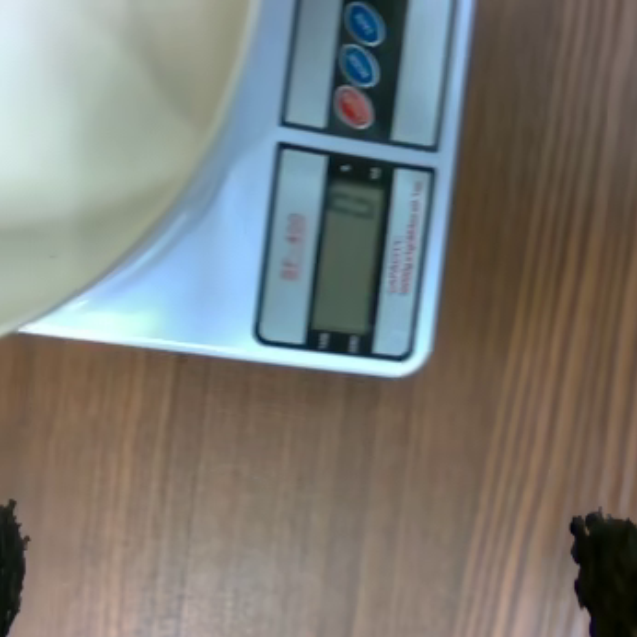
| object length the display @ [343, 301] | 5 cm |
